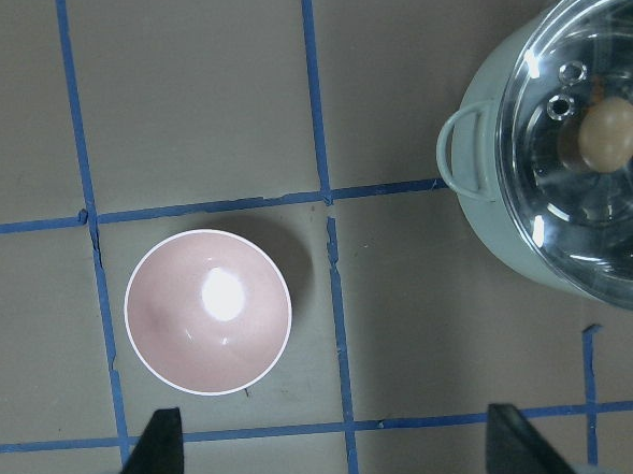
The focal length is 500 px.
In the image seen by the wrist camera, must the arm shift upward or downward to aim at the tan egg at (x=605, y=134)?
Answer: up
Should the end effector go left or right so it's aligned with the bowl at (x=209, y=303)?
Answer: left
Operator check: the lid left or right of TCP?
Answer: right
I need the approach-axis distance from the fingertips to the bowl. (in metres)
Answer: 0.339 meters
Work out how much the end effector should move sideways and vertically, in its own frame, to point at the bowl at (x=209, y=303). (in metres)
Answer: left by 0.096 meters; down by 0.041 meters
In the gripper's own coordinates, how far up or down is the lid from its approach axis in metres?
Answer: up by 0.123 meters
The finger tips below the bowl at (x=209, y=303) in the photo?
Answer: yes
